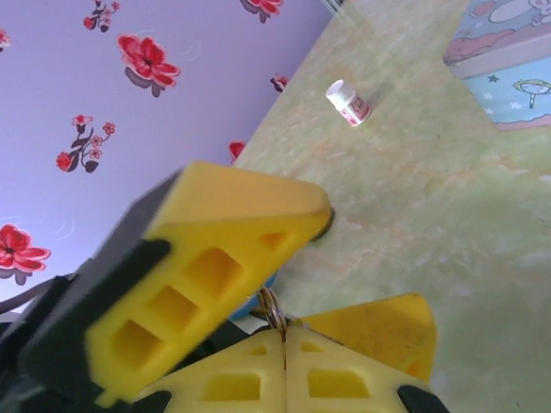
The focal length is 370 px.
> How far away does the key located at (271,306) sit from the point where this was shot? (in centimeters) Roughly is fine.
10 centimeters.
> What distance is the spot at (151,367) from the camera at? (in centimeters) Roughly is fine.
8 centimeters.
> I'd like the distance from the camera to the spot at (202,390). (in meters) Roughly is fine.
0.06 meters.
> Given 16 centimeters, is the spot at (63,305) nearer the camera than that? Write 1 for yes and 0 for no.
1
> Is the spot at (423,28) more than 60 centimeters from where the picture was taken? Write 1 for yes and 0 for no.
0
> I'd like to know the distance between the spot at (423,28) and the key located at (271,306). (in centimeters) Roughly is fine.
46 centimeters.
